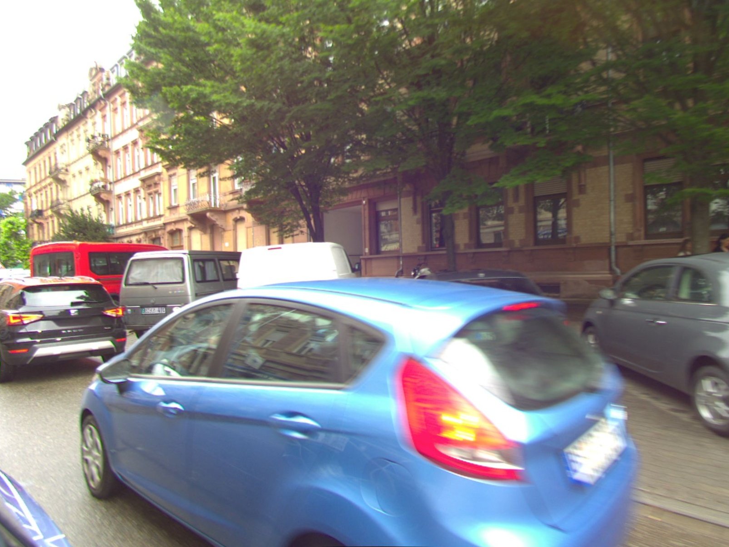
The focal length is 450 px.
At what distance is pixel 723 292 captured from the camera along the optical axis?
3845 mm

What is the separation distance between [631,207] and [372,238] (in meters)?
9.50

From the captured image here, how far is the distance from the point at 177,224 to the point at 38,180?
3839 cm

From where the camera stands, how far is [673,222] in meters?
16.3

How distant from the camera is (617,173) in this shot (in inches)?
472

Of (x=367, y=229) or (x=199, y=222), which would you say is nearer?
(x=367, y=229)

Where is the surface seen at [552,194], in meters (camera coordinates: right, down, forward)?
(5.61, -2.28, 13.36)

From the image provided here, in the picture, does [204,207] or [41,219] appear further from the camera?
[41,219]

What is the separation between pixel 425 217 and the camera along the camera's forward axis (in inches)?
648

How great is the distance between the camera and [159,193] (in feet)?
106

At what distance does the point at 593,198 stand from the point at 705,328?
369 inches

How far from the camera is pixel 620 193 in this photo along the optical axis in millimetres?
11979

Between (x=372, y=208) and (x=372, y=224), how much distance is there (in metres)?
0.65

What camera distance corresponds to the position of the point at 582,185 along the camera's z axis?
12.5 metres

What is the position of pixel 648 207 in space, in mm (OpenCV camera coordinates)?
(7529, -1692, 11810)

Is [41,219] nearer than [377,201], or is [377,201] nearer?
[377,201]

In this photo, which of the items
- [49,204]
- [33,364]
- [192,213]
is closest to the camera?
[33,364]

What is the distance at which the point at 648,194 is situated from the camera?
11.8 meters

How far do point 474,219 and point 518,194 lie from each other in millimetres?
1752

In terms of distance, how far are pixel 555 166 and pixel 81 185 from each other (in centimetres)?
4947

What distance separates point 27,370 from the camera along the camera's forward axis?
7678mm

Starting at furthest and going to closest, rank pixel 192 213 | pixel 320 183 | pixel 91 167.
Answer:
pixel 91 167, pixel 192 213, pixel 320 183

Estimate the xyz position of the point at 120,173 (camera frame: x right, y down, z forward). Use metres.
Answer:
(-19.84, -7.87, 37.59)
